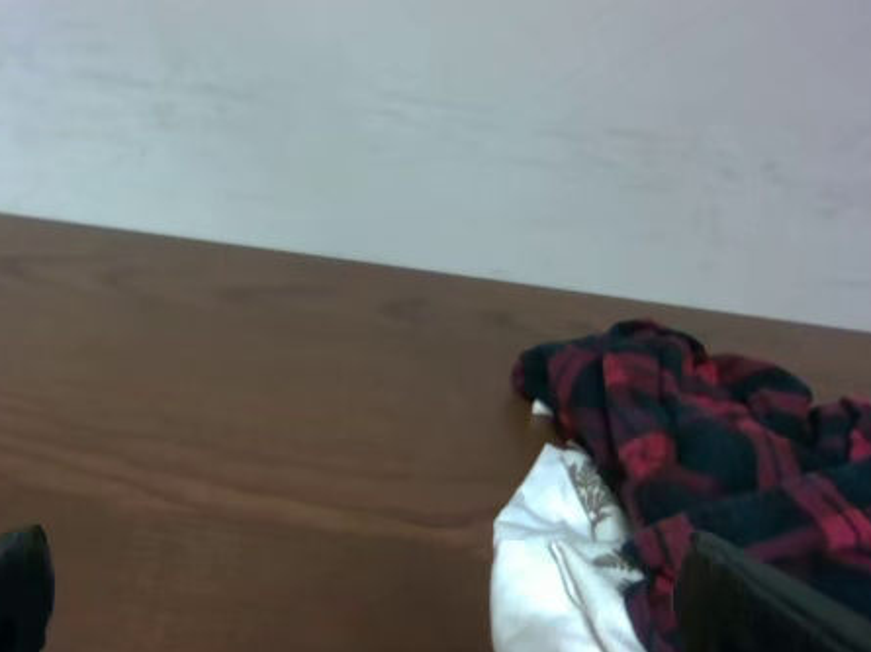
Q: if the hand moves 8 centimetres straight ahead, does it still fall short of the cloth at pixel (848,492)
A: Yes
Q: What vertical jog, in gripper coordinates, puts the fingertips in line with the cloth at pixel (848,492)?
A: Down 9.6 centimetres
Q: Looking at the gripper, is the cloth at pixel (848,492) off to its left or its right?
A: Right
